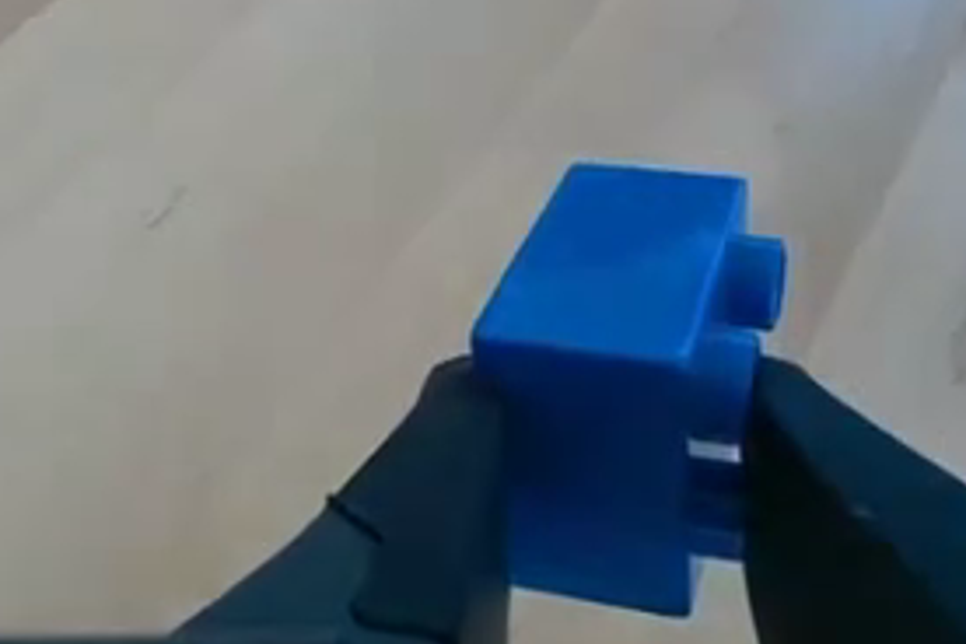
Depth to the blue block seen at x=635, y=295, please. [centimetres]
It's about 11.1 centimetres away.

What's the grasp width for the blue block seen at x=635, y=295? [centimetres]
About 2.5 centimetres across.

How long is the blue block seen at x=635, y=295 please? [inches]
I'd say 1.9 inches.

